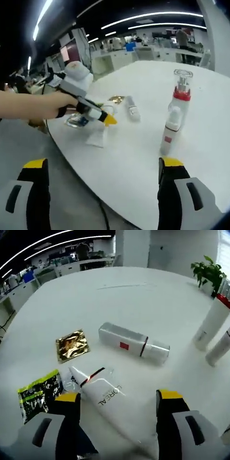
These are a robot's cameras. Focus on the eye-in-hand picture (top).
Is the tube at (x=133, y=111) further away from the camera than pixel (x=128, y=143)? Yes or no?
yes
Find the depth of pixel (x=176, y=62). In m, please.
1.735 m, roughly.
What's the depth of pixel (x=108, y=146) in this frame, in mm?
About 266 mm from the camera.
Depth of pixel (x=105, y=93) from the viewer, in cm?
It's roughly 53.6 cm from the lens.
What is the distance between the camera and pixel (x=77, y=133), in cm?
Maybe 33.2 cm.
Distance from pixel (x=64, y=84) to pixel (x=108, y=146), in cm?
They're about 19.2 cm apart.
